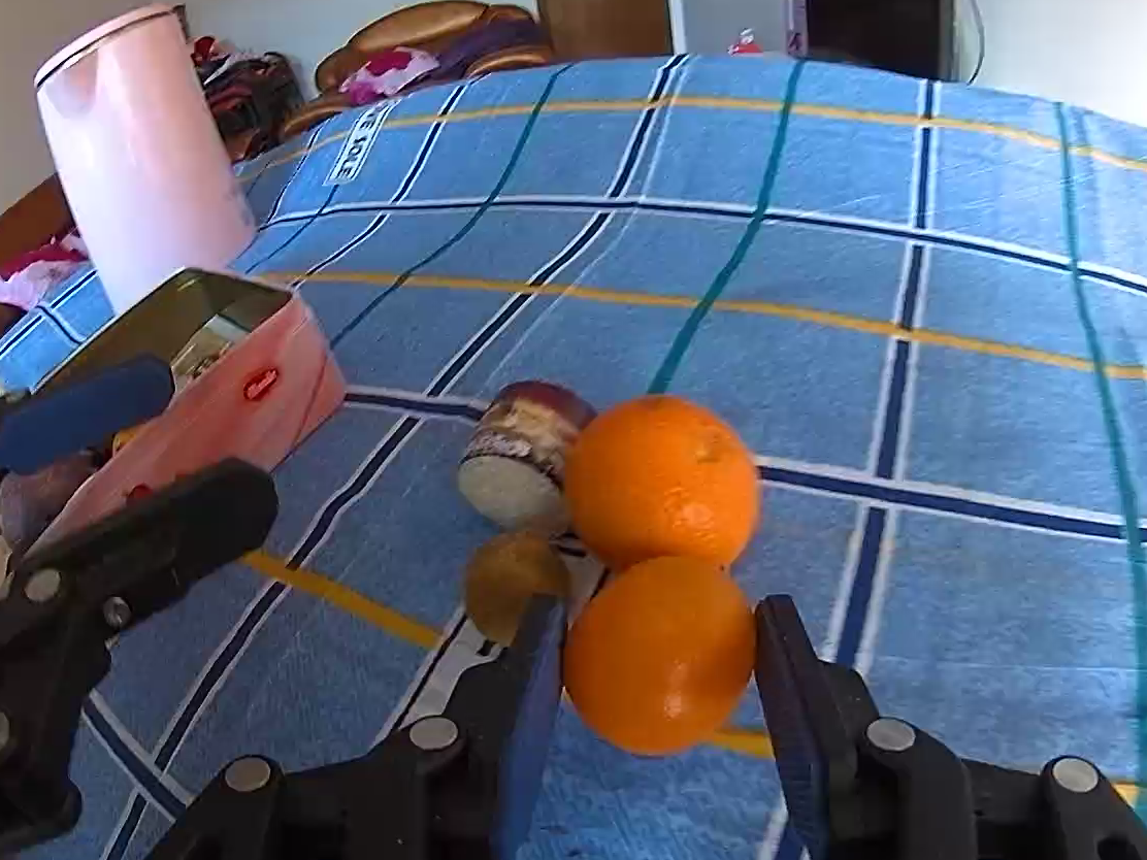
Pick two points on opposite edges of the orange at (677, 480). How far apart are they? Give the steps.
Physical size ≈ 4.4 cm
Opposite edges: (565, 485), (757, 477)
Size in pixels = √((757 - 565)² + (485 - 477)²) = 192 px
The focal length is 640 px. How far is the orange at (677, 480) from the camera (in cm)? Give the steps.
Depth = focal length · physical size / size in pixels = 640 · 4.4 / 192 = 14.7 cm
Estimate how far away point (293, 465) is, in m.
0.203
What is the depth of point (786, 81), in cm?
31.0
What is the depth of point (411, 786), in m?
0.064
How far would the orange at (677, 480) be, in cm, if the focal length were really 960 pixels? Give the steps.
Depth = focal length · physical size / size in pixels = 960 · 4.4 / 192 = 22.0 cm
